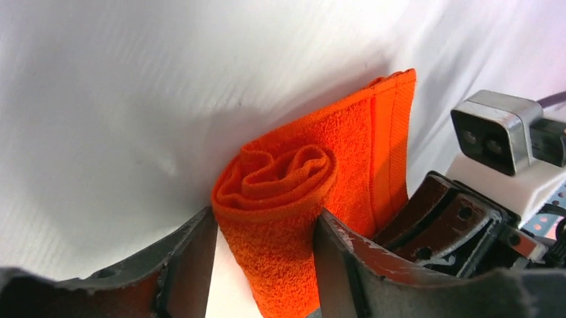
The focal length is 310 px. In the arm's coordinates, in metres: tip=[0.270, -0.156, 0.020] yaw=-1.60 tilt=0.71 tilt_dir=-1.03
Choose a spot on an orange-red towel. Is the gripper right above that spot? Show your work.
Orange-red towel: at (327, 161)
Where the gripper would land: (262, 212)
Offset right in the image: about 0.026 m
Offset up in the image: about 0.025 m
Image right, in the arm's axes = (cos(yaw), sin(yaw)) = (cos(-1.60), sin(-1.60)) = (-0.029, -1.000)
Image up, in the arm's axes = (-sin(yaw), cos(yaw)) = (1.000, -0.029)
Move = offset right * image right + offset up * image up = 0.026 * (-0.029, -1.000) + 0.025 * (1.000, -0.029) = (0.024, -0.027) m
New position = tip + move = (0.270, -0.156) + (0.024, -0.027) = (0.294, -0.183) m
Distance to move = sqrt(0.024^2 + (-0.027)^2) = 0.036 m
Lined up (within 0.02 m)? 0.036 >= 0.02, so no
